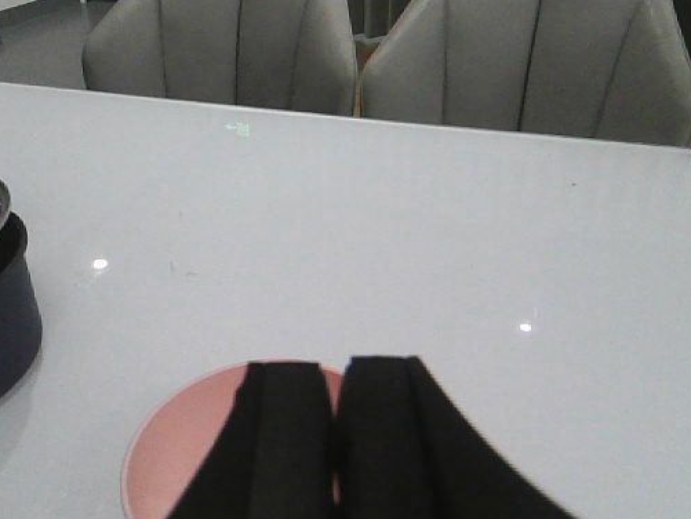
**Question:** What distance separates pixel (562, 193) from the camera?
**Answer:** 27.2 in

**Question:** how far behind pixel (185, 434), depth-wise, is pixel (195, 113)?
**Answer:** 21.3 in

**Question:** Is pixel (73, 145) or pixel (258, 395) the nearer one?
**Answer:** pixel (258, 395)

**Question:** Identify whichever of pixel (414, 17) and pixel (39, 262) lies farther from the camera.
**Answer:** pixel (414, 17)

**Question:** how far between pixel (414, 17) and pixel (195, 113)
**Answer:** 15.4 in

